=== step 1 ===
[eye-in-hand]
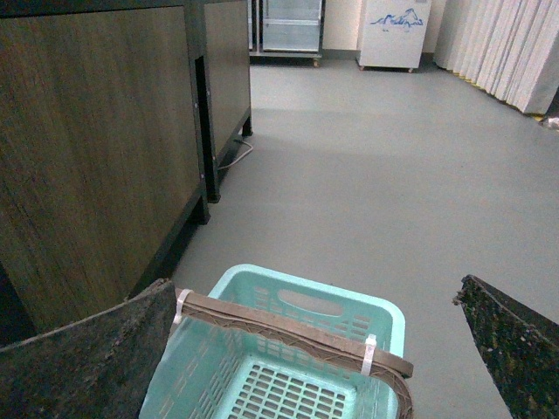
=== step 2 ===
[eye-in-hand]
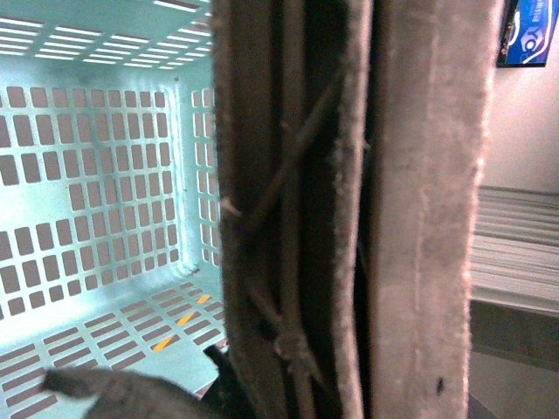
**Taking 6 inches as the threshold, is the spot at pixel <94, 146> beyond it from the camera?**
yes

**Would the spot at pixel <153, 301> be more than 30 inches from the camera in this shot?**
no

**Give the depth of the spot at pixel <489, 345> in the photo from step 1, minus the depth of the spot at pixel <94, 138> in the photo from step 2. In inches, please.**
-7.6 inches

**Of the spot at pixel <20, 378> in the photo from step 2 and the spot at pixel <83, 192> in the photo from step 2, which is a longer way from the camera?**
the spot at pixel <83, 192> in the photo from step 2

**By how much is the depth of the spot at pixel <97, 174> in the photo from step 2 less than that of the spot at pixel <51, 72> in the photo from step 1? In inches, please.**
3.6 inches

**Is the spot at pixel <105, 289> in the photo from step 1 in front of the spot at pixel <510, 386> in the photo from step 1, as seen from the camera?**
no

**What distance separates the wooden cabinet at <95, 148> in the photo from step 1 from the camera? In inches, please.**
approx. 18.7 inches

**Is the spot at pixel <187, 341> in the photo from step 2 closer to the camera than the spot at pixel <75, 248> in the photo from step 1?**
yes

